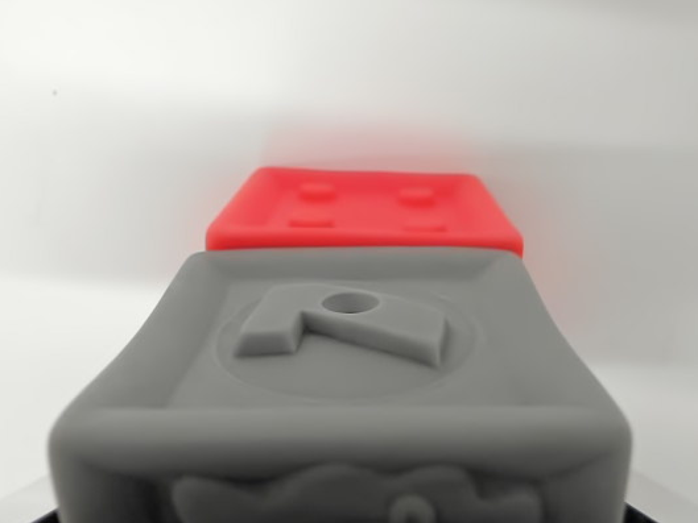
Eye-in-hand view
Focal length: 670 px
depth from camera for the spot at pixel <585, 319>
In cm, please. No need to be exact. 17cm
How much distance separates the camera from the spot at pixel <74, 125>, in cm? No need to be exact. 16cm
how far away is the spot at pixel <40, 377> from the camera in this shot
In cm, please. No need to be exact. 18cm
